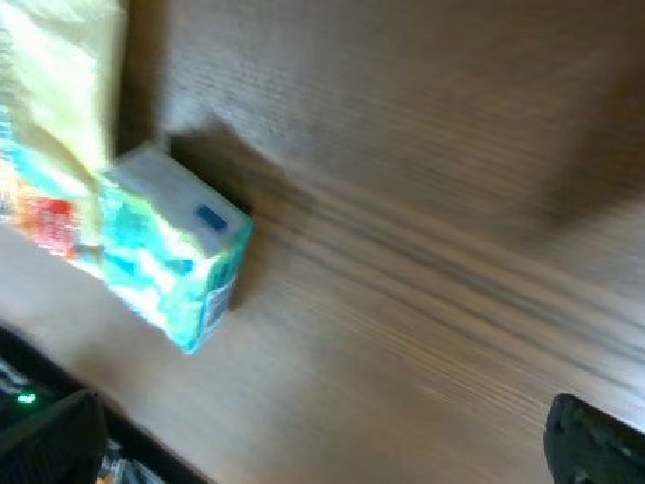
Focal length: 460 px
In reality, the teal pack at (176, 231) is 0.059 metres wide.
From where the picture was taken, the teal pack at (176, 231) is about 0.151 metres away.
